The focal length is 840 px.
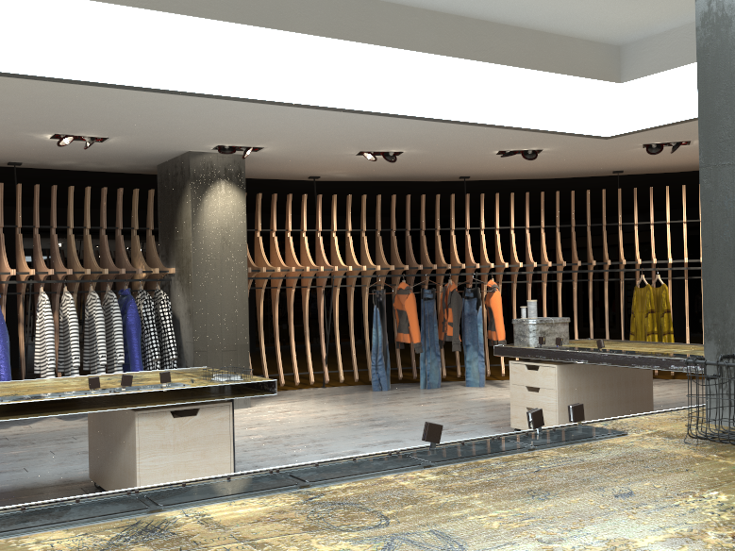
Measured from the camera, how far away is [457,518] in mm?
1934

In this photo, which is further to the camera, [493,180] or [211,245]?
[493,180]

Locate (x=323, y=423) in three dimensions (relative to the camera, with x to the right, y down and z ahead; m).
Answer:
(-0.42, 1.41, 7.99)

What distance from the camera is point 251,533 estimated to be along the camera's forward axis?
186 cm

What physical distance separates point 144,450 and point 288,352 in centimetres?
1269

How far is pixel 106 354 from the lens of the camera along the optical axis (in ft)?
28.1

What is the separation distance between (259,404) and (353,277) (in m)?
2.24

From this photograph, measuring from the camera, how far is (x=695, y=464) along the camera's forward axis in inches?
95.8

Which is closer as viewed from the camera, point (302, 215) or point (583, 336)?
point (302, 215)

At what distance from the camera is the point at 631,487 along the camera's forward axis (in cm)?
218

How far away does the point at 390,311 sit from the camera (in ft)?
63.5

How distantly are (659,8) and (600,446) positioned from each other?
2852mm

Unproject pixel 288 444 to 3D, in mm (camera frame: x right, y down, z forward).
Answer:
(-655, 1401, 6915)

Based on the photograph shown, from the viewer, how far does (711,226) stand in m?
3.11

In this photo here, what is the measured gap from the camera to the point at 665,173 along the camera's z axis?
12.6 m

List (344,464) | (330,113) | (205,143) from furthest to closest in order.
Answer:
(205,143) → (330,113) → (344,464)

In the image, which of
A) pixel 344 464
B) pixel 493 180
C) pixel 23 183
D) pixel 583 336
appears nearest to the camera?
pixel 344 464

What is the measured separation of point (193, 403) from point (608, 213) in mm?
16458

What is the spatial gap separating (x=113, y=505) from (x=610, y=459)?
1.44 meters

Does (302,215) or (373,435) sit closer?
(373,435)

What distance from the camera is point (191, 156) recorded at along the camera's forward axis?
890 centimetres

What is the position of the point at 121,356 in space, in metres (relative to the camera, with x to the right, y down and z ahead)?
(-2.53, 0.83, 8.63)

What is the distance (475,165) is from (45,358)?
5464 millimetres
